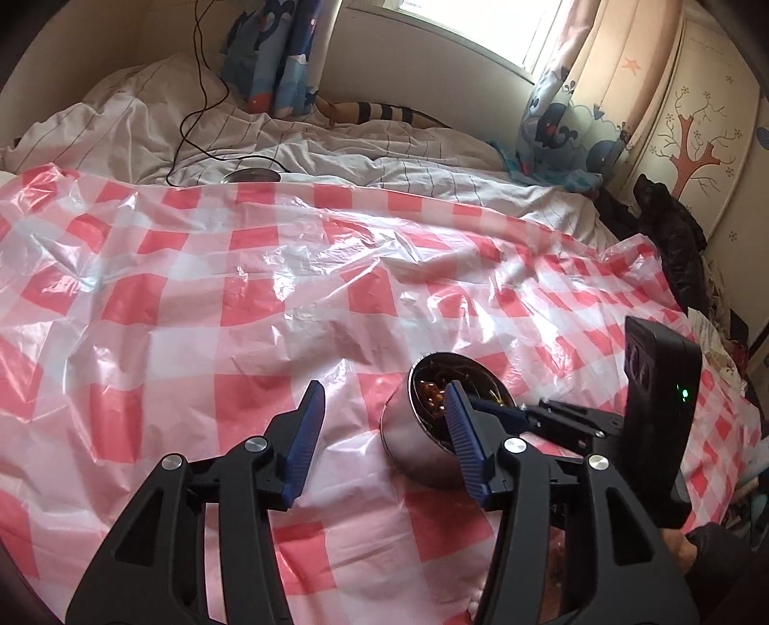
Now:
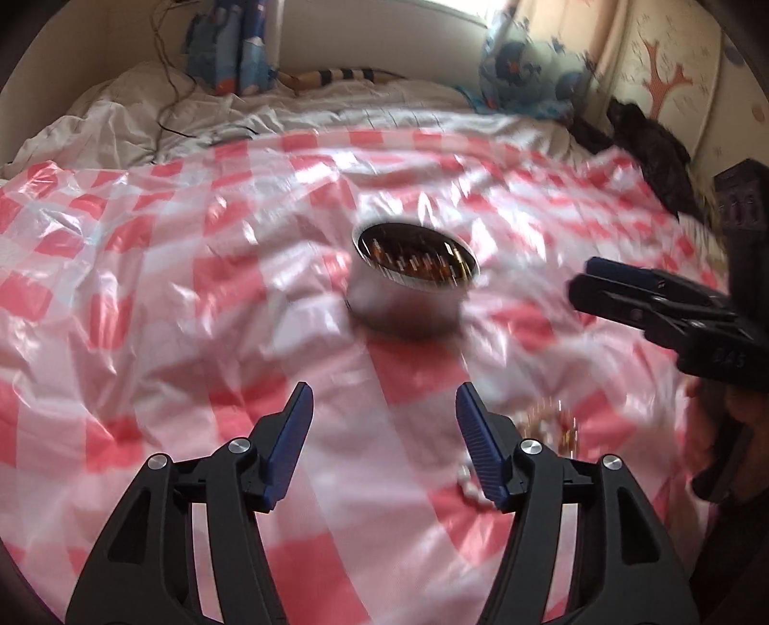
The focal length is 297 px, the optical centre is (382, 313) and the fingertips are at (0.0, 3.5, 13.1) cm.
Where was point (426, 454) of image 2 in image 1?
[446, 595]
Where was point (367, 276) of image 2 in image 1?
[410, 423]
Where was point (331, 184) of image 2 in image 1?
[369, 273]
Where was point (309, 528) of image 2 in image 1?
out of view
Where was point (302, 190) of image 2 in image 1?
[336, 274]
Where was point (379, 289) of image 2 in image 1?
[421, 442]
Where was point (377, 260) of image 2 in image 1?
[425, 410]
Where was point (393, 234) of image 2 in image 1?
[439, 364]
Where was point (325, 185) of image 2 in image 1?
[362, 273]
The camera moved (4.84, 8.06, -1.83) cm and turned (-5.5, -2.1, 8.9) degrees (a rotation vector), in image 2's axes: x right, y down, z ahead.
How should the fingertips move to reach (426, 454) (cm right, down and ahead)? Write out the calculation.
Match in image 1: (446, 595)
Lens distortion: too large to triangulate
Depth ≈ 15.7 cm
Right of the camera ≈ 2.6 cm
Down from the camera ≈ 8.2 cm
Offset = (right, down, depth) − fingertips = (2.6, 8.2, 15.7) − (0.0, 3.5, 13.1) = (2.6, 4.7, 2.6) cm
If I closed now, would that point be between the fingertips? no
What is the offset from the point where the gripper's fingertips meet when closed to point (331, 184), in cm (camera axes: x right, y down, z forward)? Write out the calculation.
Match in image 1: (369, 273)
Lens distortion: too large to triangulate
Depth ≈ 30.4 cm
Right of the camera ≈ -5.6 cm
Down from the camera ≈ -14.3 cm
Offset = (right, down, depth) − fingertips = (-5.6, -14.3, 30.4) − (0.0, 3.5, 13.1) = (-5.6, -17.8, 17.3) cm
If I closed now, would that point be between the fingertips? no
